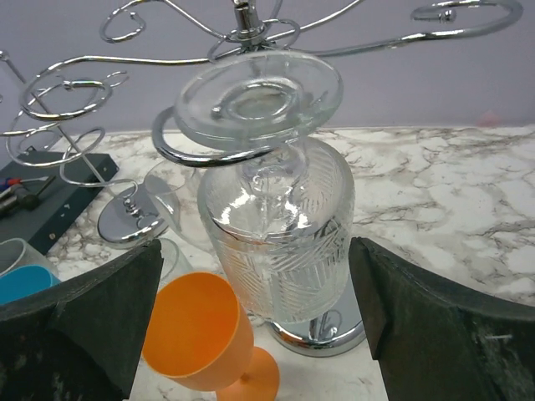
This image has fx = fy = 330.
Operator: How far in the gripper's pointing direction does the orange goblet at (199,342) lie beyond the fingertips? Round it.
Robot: I'd say 2 cm.
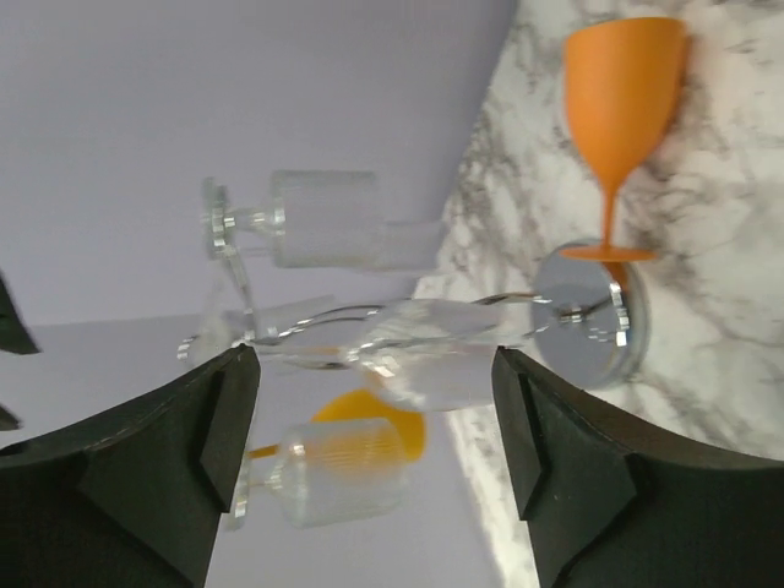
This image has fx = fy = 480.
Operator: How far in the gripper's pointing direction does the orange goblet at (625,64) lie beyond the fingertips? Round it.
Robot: I'd say 26 cm.
